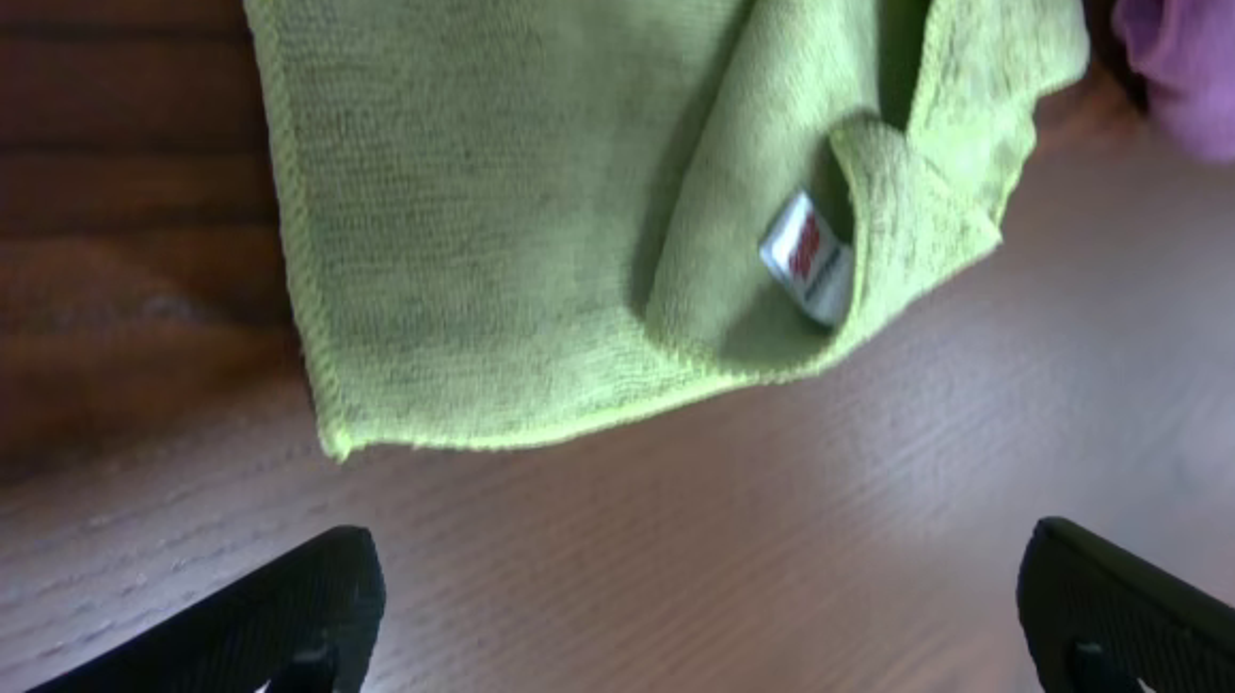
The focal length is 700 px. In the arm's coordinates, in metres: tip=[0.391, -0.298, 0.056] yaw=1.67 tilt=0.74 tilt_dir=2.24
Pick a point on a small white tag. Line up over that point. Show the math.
Small white tag: pixel (807, 259)
Where the gripper would land: (496, 448)
Gap right in the picture ≈ 0.066 m
Gap up in the picture ≈ 0.041 m
Picture right, in the arm's axes = (cos(yaw), sin(yaw)) = (cos(1.67), sin(1.67)) = (-0.099, 0.995)
Picture up, in the arm's axes = (-sin(yaw), cos(yaw)) = (-0.995, -0.099)
Move = gap right * picture right + gap up * picture up = 0.066 * (-0.099, 0.995) + 0.041 * (-0.995, -0.099) = (-0.047, 0.062) m
New position = tip + move = (0.391, -0.298) + (-0.047, 0.062) = (0.344, -0.236) m
Length of the move = sqrt((-0.047)^2 + 0.062^2) = 0.078 m
Lined up to begin with (within 0.02 m)? 0.078 >= 0.02, so no
